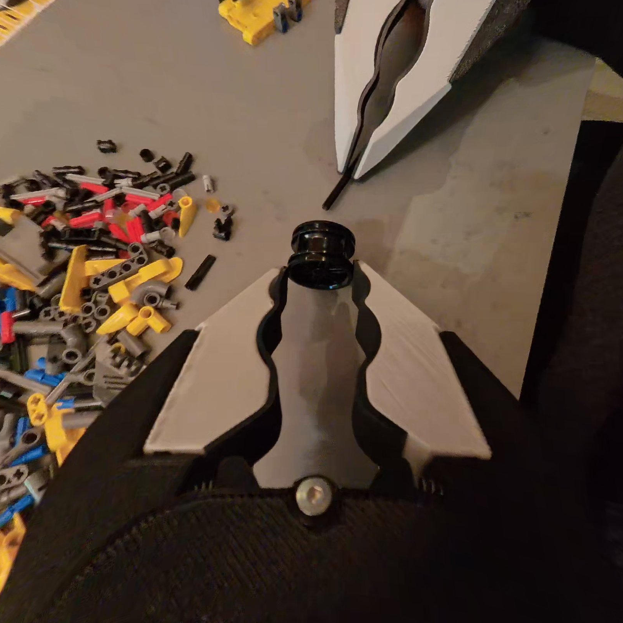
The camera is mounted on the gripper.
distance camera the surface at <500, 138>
Maybe 19.9 cm.
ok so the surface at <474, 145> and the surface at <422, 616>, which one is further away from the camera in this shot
The surface at <474, 145>, by depth.
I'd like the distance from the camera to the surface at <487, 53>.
Its depth is about 21.8 cm.
